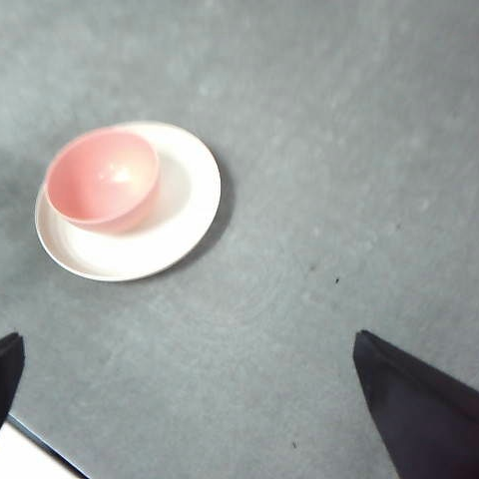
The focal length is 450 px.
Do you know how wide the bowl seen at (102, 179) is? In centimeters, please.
About 11.9 cm
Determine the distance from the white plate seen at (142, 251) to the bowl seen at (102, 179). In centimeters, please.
About 10.2 cm
